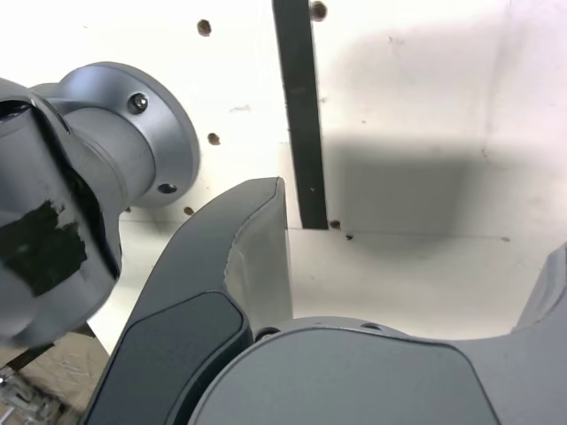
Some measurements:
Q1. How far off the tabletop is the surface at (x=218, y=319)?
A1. It's 161 millimetres up.

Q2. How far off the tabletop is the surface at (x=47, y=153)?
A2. Its height is 90 millimetres.

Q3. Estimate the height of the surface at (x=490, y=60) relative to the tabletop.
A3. It's 0 millimetres up.

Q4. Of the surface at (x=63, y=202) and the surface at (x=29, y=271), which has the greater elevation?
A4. It's the surface at (x=29, y=271).

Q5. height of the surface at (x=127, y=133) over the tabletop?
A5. It's 30 millimetres up.

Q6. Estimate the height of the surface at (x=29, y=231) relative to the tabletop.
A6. It's 112 millimetres up.

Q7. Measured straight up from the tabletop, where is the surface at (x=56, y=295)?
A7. It's 118 millimetres up.

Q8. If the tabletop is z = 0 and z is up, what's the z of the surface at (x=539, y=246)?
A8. Its height is 0 millimetres.

